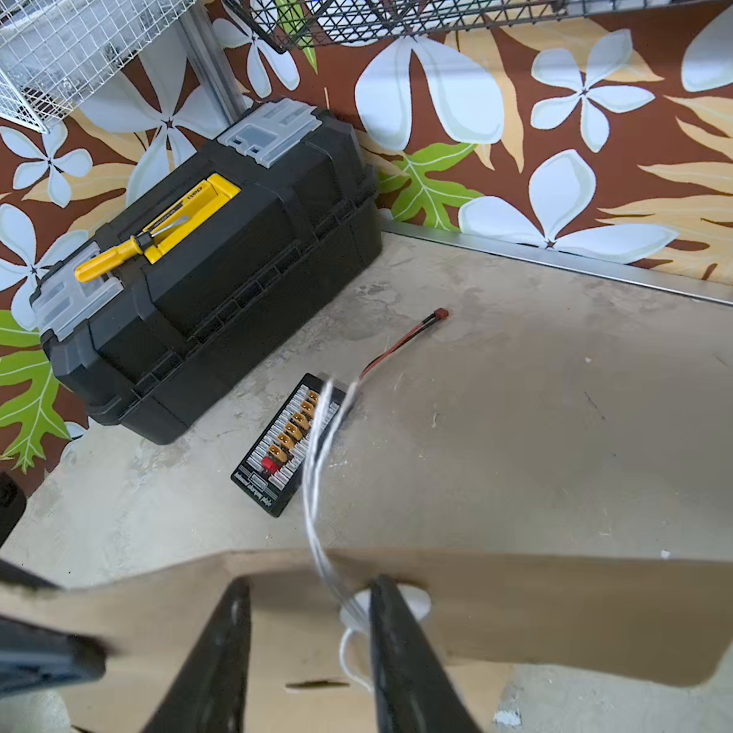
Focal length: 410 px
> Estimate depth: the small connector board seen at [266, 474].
About 17.1 inches
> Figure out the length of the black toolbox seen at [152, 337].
About 15.2 inches
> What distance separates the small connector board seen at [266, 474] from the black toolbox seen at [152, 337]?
About 7.0 inches
